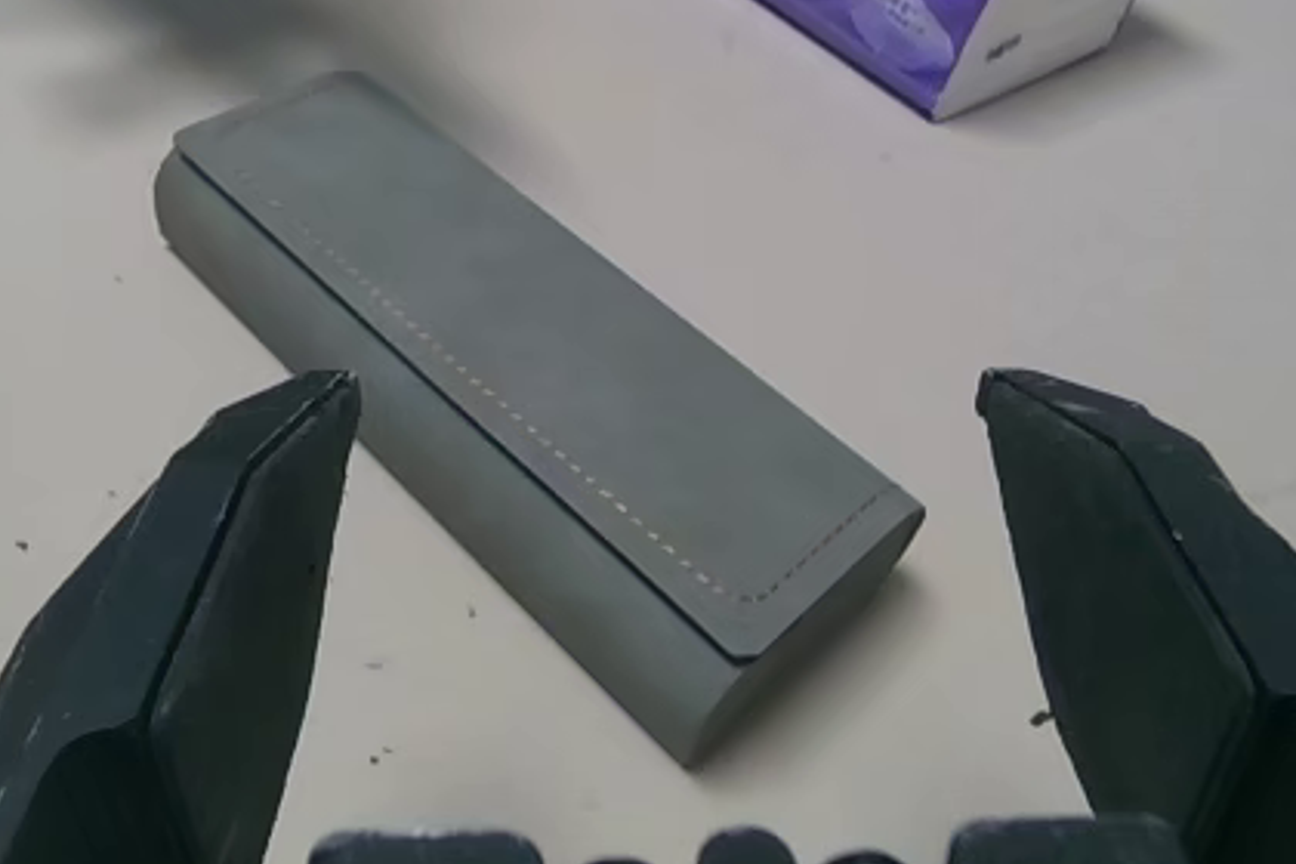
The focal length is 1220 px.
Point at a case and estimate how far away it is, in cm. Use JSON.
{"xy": [529, 393], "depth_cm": 20.3}
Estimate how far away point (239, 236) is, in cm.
23.6
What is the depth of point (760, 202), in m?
0.295
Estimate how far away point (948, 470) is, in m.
0.240
